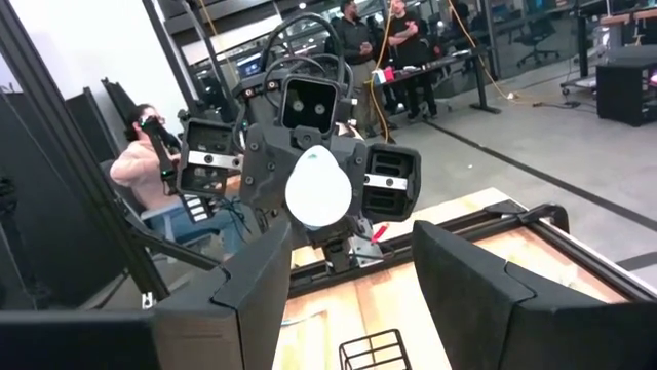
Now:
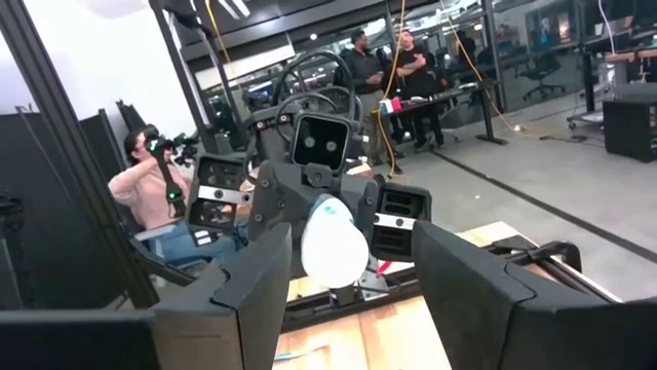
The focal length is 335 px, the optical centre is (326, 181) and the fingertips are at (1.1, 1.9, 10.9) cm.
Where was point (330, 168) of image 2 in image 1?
[319, 130]
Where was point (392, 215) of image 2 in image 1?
[382, 175]
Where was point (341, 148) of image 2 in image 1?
[329, 111]
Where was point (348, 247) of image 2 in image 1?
[336, 201]
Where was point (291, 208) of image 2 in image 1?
[280, 169]
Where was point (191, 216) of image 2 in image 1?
[182, 182]
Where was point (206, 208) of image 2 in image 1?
[198, 175]
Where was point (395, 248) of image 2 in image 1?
[386, 208]
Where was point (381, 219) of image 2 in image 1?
[371, 179]
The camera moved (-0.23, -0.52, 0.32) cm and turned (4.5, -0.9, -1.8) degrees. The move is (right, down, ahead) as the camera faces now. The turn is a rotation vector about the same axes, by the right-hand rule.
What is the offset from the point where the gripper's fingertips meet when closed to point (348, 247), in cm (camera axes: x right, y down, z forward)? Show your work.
Same point in image 1: (336, 201)
Lens distortion: small
With the camera's turn undone = (336, 201) rotated by (-4.5, 0.9, 1.8) degrees = (340, 228)
Disparity in y = 228 - 247 = -19 px
Pixels from centre = 228 - 181 = 47 px
Depth = (focal length · move down - pixels from centre · move ahead) / disparity = (335 · (-0.52) - 47 · 0.32) / (-19) = (-174.2 - 15.04) / (-19) = -189.24 / (-19) = 10.0 cm
Right of the camera = (x - centre x) · depth / focal length = (348 - 326) · 10.0 / 335 = 0.7 cm
Down from the camera = (y - centre y) · depth / focal length = (247 - 181) · 10.0 / 335 = 2.0 cm
From the fingertips = (right, down, depth) - fingertips = (0.7, 2.0, 10.0) - (1.1, 1.9, 10.9) = (-0.4, 0.1, -0.9) cm
Would closing now pinch that exact spot? yes
